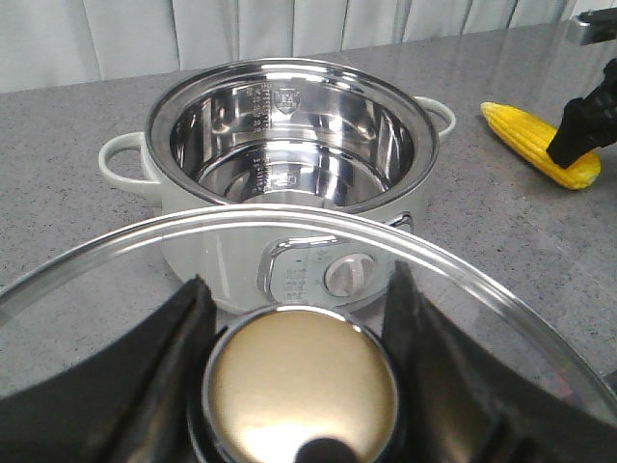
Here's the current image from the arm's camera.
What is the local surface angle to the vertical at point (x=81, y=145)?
Around 90°

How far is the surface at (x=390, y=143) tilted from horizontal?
Around 81°

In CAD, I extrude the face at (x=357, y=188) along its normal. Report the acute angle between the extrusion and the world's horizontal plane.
Around 37°

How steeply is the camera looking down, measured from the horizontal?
Around 44°

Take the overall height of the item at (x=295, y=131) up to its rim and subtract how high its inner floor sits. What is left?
Around 4.7 inches

